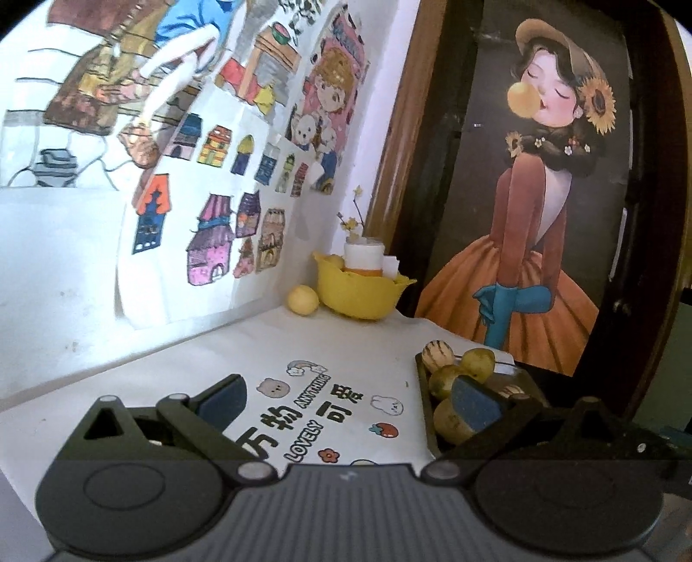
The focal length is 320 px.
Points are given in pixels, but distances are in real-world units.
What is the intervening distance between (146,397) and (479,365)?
0.432 metres

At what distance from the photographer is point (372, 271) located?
641mm

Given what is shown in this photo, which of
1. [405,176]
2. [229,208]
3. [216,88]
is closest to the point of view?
[216,88]

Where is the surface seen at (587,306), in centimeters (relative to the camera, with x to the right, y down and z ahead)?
(76.9, 2.1, 82.3)

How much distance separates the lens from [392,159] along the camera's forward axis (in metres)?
0.720

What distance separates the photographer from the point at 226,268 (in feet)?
1.320

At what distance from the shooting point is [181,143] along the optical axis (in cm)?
25.7

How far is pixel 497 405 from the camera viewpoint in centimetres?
9.9

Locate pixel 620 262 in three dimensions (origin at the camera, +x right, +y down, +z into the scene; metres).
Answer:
(0.893, -0.124, 0.763)

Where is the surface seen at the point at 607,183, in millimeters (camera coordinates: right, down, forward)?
(838, -380, 732)

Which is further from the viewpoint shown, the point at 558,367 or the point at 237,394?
the point at 558,367

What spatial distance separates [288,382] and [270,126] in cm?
33.7

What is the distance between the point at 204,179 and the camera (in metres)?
0.314

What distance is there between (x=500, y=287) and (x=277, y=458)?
0.863 metres

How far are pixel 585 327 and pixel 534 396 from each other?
0.640m

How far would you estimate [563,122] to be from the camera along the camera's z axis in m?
0.743

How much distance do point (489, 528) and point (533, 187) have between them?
1.022m

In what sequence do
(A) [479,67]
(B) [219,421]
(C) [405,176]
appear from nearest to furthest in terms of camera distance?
(B) [219,421], (C) [405,176], (A) [479,67]

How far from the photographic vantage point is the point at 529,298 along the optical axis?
34.63 inches

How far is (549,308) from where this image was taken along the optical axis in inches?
34.01

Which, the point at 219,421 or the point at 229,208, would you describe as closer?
the point at 219,421

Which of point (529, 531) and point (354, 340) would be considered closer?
point (529, 531)

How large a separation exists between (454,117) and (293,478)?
1060 mm
